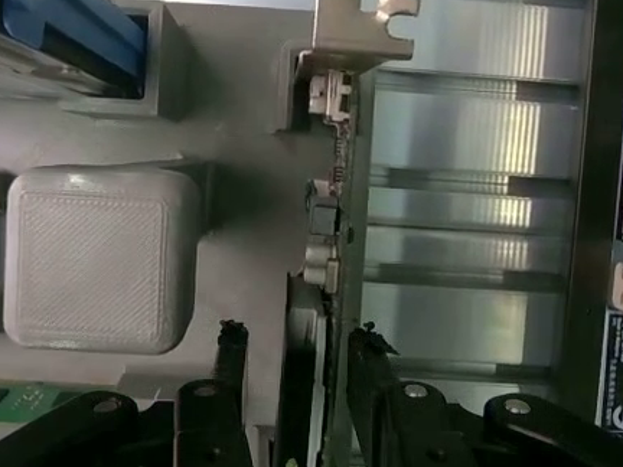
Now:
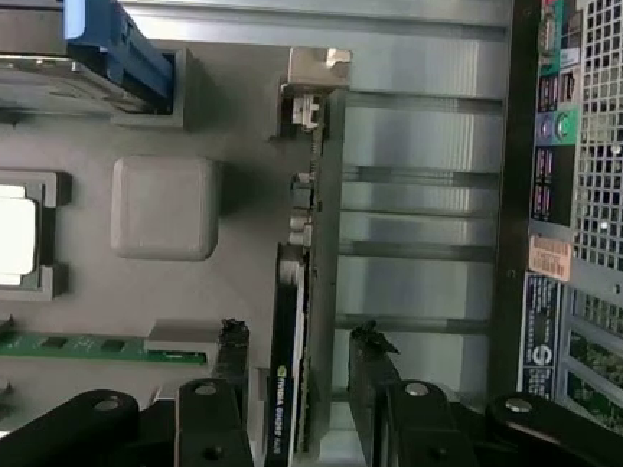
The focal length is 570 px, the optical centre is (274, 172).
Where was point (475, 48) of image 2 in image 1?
[543, 17]
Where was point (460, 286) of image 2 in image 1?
[517, 323]
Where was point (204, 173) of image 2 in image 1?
[165, 204]
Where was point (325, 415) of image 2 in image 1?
out of view
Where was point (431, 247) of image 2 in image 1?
[482, 273]
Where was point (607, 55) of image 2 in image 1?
out of view
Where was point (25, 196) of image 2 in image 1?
out of view
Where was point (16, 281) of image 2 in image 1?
out of view
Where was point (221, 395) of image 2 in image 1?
on the gripper
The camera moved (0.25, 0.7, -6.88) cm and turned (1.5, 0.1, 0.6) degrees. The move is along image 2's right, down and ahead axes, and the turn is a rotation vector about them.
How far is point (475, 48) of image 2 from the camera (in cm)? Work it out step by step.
In image 1: (543, 17)
Lens distortion: small
With the camera's turn undone = (543, 17) rotated by (-1.5, -0.1, -0.6) degrees = (538, 30)
Disparity in x = 538 - 475 = 63 px
Pixels from centre = 538 - 274 = 264 px
Depth = (focal length × move right - pixels from centre × move ahead) / disparity = (570 × 0.25 - 264 × (-6.88)) / 63 = (142.5 - (-1816.32)) / 63 = 1958.82 / 63 = 31.1 cm
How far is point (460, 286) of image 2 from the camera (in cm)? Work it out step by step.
In image 1: (517, 323)
Lens distortion: small
With the camera's turn undone = (517, 323) rotated by (-1.5, -0.1, -0.6) degrees = (519, 336)
Disparity in x = 519 - 460 = 59 px
Pixels from centre = 519 - 274 = 245 px
Depth = (focal length × move right - pixels from centre × move ahead) / disparity = (570 × 0.25 - 245 × (-6.88)) / 59 = (142.5 - (-1685.6)) / 59 = 1828.1 / 59 = 31.0 cm
